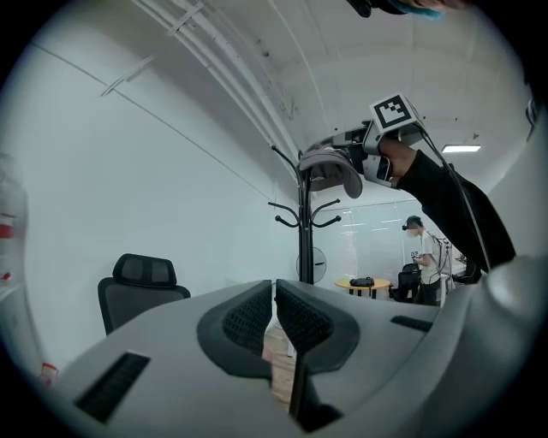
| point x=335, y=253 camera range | 3.0 m. |
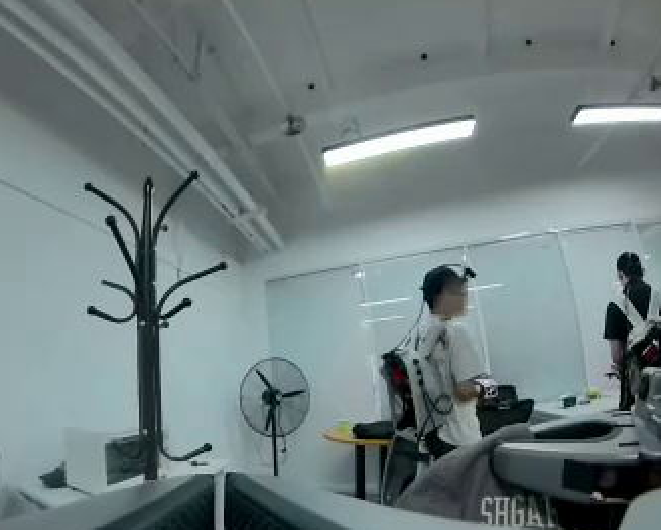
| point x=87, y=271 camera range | 1.4 m. |
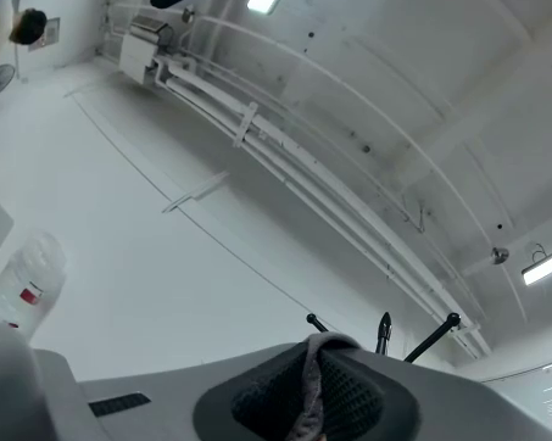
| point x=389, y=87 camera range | 1.5 m. |
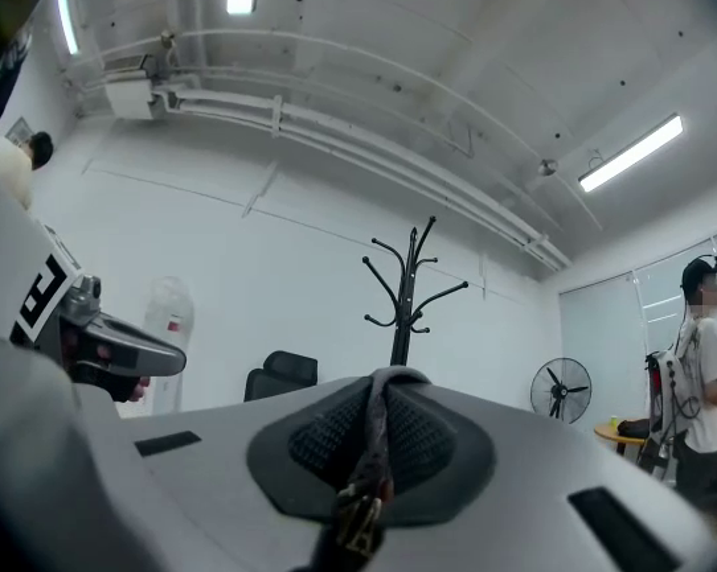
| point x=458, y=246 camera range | 2.2 m. |
